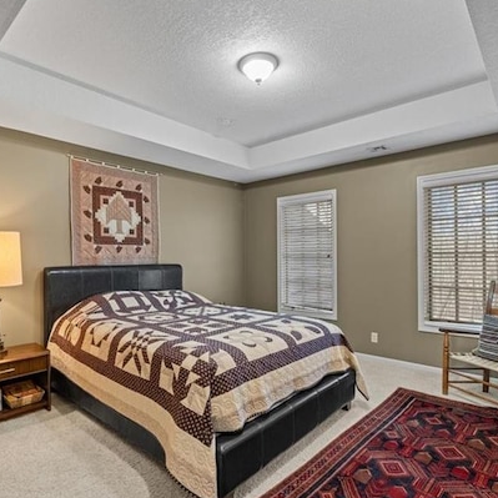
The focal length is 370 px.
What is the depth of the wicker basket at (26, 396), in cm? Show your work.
Edges: (3, 400), (44, 390)
Real span ≈ 33.9 cm
Span in the image = √((44 − 3)² + (400 − 390)²) = 42 px
Distance from the camera = focal length × real span / span in the image = 370 × 33.9 / 42 = 298.6 cm
